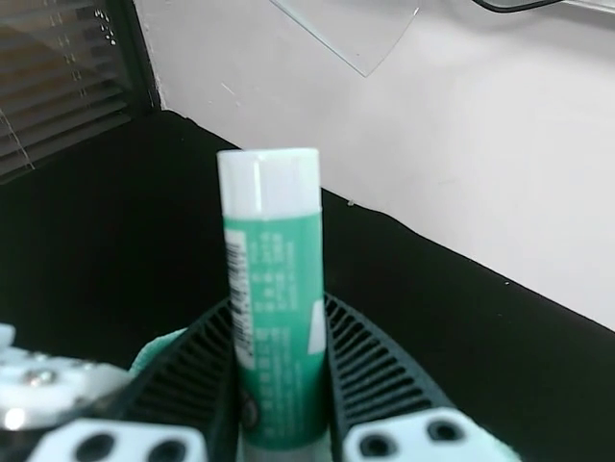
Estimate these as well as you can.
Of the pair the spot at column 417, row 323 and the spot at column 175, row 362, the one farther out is the spot at column 417, row 323.
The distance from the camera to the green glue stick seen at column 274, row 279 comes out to 0.09 m.
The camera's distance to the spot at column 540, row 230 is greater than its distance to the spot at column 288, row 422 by 0.26 m.
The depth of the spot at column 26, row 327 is 0.38 m.
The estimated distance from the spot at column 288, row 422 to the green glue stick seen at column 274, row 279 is 0.03 m.
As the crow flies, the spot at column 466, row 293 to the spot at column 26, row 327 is 0.38 m.
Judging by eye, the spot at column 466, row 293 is 0.38 m from the camera.
